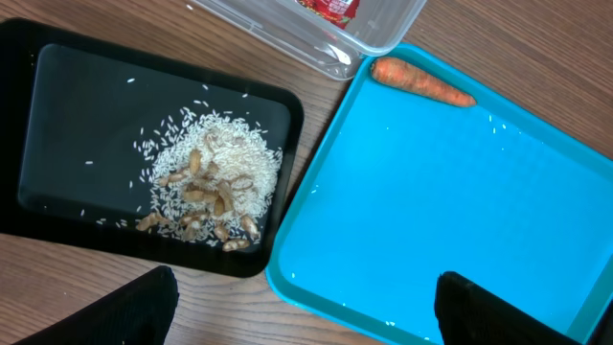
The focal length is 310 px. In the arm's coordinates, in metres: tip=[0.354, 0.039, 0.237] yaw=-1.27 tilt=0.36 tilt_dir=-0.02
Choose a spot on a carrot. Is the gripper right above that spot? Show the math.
Carrot: at (395, 73)
Spot straight below the gripper: (279, 180)
Offset right in the image ≈ 0.112 m
Offset up in the image ≈ 0.109 m
Image right, in the arm's axes = (cos(yaw), sin(yaw)) = (cos(-1.27), sin(-1.27)) = (0.296, -0.955)
Image up, in the arm's axes = (-sin(yaw), cos(yaw)) = (0.955, 0.296)
Move = offset right * image right + offset up * image up = 0.112 * (0.296, -0.955) + 0.109 * (0.955, 0.296) = (0.137, -0.075) m
Target = tip + move = (0.354, 0.039) + (0.137, -0.075) = (0.491, -0.036) m
Length of the move = sqrt(0.137^2 + (-0.075)^2) = 0.156 m
Lined up (within 0.02 m)? 0.156 >= 0.02, so no
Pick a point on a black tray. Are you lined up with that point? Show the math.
Black tray: at (69, 68)
Spot straight below the gripper: (279, 180)
Offset right in the image ≈ -0.201 m
Offset up in the image ≈ 0.109 m
Image right, in the arm's axes = (cos(yaw), sin(yaw)) = (cos(-1.27), sin(-1.27)) = (0.296, -0.955)
Image up, in the arm's axes = (-sin(yaw), cos(yaw)) = (0.955, 0.296)
Move = offset right * image right + offset up * image up = -0.201 * (0.296, -0.955) + 0.109 * (0.955, 0.296) = (0.045, 0.224) m
Target = tip + move = (0.354, 0.039) + (0.045, 0.224) = (0.399, 0.263) m
Length of the move = sqrt(0.045^2 + 0.224^2) = 0.228 m
Lined up (within 0.02 m)? 0.228 >= 0.02, so no
